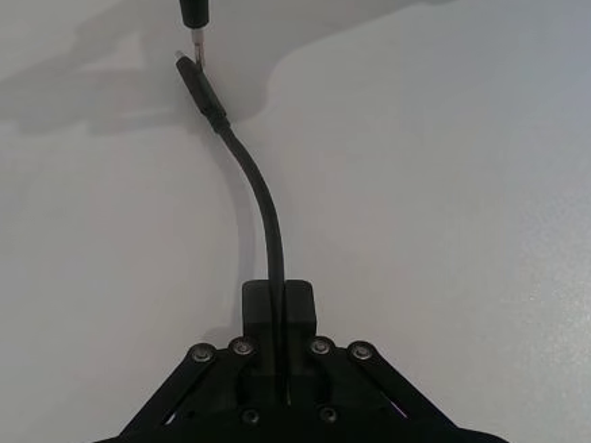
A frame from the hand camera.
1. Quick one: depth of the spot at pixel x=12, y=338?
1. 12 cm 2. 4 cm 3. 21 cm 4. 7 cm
3.
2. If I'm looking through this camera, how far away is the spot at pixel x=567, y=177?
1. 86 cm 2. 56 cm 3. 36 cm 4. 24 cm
4.
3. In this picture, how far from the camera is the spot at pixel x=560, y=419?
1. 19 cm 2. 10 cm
1.
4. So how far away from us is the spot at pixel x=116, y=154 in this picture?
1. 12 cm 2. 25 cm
2.
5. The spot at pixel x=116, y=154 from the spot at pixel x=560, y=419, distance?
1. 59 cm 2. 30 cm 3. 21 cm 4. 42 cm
3.
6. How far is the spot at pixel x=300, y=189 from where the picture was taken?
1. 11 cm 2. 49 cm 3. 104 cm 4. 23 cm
4.
